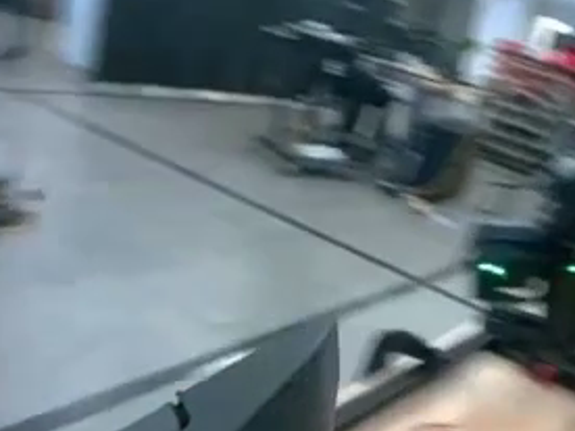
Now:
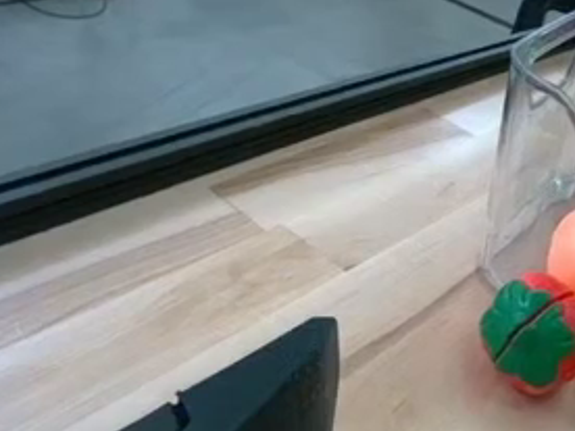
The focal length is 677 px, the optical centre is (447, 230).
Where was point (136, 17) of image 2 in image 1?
[10, 264]
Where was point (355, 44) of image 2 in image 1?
[237, 291]
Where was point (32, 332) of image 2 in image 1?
out of view
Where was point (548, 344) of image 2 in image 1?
out of view
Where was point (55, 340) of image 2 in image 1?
out of view
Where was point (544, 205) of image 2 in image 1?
out of view
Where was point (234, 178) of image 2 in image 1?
out of view
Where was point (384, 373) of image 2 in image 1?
out of view
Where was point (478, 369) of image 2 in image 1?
out of view
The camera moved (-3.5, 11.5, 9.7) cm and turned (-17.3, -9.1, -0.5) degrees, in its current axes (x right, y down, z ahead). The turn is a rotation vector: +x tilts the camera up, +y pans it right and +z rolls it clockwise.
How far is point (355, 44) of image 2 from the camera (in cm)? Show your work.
In image 1: (237, 291)
Lens distortion: small
With the camera's turn undone = (237, 291) rotated by (17.3, 9.1, 0.5) degrees = (349, 84)
Shift in y = 84 − 44 = 40 px
Pixels from centre = 84 − 230 = -146 px
Depth = (focal length × move down − pixels from centre × move ahead) / shift = (677 × 11.5 − (-146) × 9.7) / 40 = (7785.5 − (-1416.2)) / 40 = 9201.7 / 40 = 230.0 cm
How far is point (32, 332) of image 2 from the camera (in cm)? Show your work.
In image 1: out of view, so can't triangulate
Depth by eye ≈ 27.6 cm
